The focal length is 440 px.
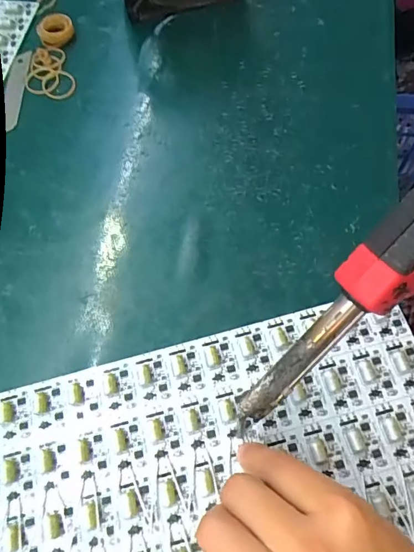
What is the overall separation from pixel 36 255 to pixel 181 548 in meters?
0.219

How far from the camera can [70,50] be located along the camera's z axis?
1.381 feet

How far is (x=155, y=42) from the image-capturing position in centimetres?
42.7

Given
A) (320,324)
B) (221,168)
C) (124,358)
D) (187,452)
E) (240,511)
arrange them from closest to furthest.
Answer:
(240,511) → (320,324) → (187,452) → (124,358) → (221,168)

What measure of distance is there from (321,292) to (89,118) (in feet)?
0.815

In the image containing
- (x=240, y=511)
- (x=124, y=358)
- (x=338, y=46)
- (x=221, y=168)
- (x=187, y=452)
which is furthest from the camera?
(x=338, y=46)

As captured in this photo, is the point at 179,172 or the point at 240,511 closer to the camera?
the point at 240,511

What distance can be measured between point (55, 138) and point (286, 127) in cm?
19.5

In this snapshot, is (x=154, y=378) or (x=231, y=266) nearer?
(x=154, y=378)

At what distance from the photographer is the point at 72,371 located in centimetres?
29.2

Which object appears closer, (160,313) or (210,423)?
(210,423)

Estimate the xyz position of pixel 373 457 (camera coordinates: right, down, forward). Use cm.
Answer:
(9.7, 10.5, 25.7)

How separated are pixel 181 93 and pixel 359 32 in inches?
6.77

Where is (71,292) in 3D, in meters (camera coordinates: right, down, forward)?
(-0.097, 0.012, 0.317)

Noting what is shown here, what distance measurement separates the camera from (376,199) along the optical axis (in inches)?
12.95

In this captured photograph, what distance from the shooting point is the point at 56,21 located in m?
0.425

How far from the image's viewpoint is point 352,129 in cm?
36.4

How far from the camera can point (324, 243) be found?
31.9 centimetres

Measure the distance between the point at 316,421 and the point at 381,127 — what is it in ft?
0.791

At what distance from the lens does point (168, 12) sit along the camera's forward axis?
1.404 feet

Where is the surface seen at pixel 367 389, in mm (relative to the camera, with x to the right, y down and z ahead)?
(99, 70, 273)

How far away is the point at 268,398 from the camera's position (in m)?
0.238

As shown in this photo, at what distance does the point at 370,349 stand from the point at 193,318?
117 millimetres
